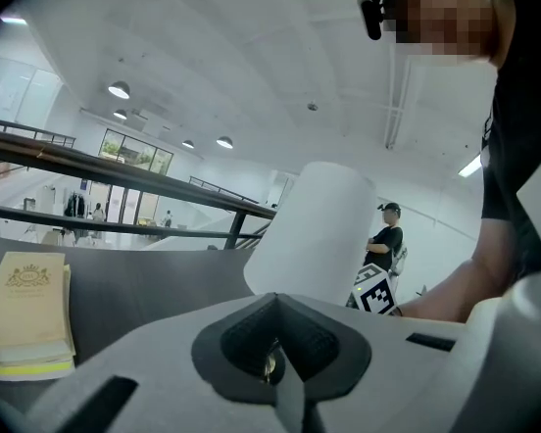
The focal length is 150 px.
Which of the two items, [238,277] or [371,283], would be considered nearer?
[371,283]

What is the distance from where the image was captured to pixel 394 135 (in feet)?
7.87

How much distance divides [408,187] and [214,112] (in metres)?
6.11

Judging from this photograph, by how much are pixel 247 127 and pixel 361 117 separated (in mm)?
3737

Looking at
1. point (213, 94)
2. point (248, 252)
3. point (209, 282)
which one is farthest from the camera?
point (213, 94)

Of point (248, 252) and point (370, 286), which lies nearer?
point (370, 286)

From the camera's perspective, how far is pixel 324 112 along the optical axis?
306.8 cm

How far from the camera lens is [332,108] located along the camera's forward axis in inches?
107.31

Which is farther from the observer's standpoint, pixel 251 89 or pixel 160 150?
pixel 160 150

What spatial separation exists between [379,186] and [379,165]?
0.55 meters

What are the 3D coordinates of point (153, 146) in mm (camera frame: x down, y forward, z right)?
(-3334, 5616, -5517)

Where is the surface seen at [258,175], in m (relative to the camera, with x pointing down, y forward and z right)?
(-1.435, 5.115, -0.433)

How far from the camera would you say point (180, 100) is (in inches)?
151.80

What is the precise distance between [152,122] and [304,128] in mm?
5583

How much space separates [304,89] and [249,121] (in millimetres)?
2398

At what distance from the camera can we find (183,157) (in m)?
6.57

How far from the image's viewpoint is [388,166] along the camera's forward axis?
293.9 cm

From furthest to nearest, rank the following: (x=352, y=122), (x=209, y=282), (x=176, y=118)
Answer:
(x=176, y=118)
(x=352, y=122)
(x=209, y=282)

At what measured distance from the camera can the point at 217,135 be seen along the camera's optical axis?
588.3 cm

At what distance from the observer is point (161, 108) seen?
4320 mm

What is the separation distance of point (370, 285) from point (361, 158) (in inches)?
162.03

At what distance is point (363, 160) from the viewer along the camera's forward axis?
10.730 ft

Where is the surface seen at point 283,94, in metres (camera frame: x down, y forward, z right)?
(-2.933, 2.982, 0.299)
